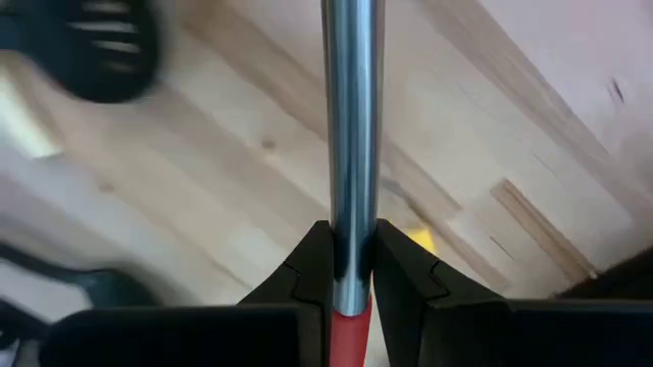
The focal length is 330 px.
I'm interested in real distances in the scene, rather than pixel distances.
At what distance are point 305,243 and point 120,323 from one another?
0.054 metres

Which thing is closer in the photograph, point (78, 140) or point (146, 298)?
point (78, 140)

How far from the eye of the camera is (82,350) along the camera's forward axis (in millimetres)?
36

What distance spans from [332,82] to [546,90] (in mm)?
135

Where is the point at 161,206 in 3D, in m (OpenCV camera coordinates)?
(-0.110, 0.017, 0.223)

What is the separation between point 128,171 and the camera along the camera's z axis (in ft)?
0.699

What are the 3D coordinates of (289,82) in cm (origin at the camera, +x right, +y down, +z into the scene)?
(-1.8, -5.2, 17.3)

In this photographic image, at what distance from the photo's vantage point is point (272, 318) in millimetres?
35

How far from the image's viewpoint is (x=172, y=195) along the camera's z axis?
217 millimetres

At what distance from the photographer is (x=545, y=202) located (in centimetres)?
18.7

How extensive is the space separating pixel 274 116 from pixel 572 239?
0.620ft

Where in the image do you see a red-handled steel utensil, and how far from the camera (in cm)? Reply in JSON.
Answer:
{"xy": [349, 134], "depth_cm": 8.0}

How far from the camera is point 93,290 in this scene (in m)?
0.251

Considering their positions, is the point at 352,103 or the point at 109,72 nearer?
the point at 352,103

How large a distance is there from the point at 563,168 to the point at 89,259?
32.9cm

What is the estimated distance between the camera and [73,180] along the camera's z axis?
0.222 meters

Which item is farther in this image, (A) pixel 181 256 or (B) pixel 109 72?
(A) pixel 181 256

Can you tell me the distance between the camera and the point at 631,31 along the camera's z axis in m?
0.144
